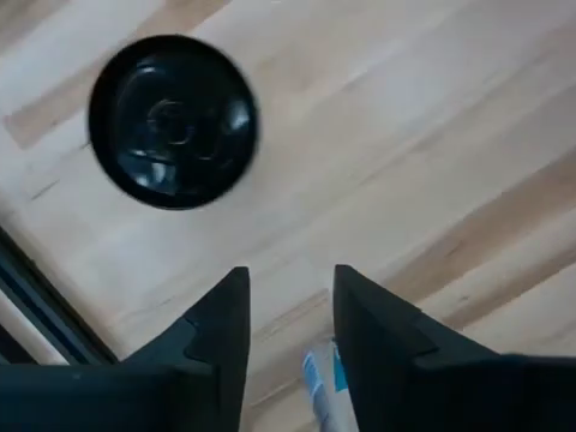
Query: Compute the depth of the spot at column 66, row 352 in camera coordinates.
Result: Estimated at 29cm.
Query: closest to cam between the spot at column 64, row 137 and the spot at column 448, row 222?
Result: Closer: the spot at column 64, row 137
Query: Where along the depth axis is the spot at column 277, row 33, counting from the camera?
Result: Somewhere near 26cm.
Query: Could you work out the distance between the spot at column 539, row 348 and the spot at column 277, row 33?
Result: My estimate is 35cm.
